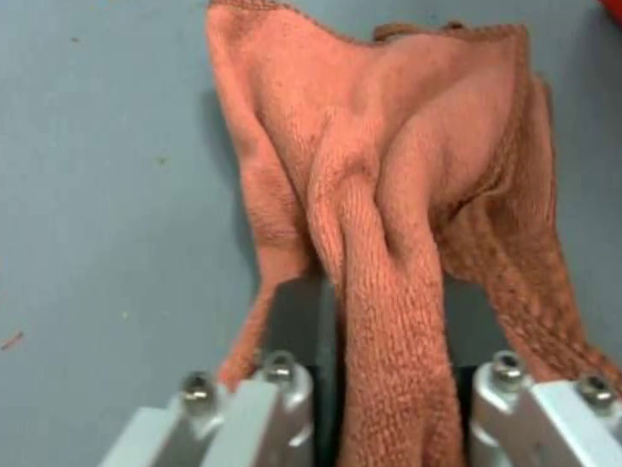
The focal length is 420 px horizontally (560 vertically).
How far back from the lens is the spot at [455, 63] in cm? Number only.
15.3

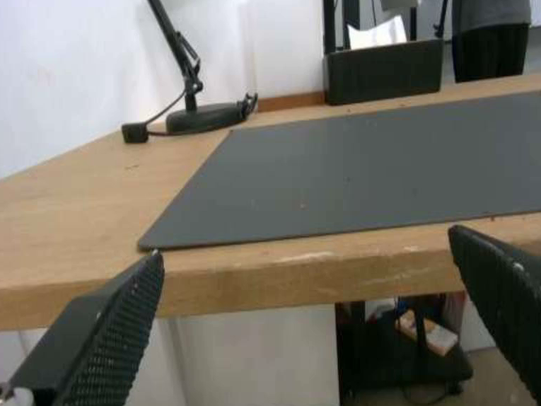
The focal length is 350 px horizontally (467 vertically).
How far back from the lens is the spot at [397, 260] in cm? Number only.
18.8

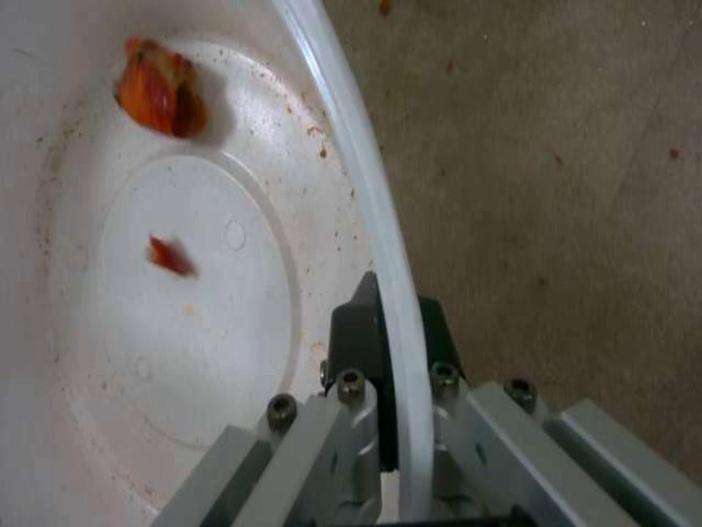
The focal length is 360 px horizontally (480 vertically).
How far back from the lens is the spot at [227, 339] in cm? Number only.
17.9

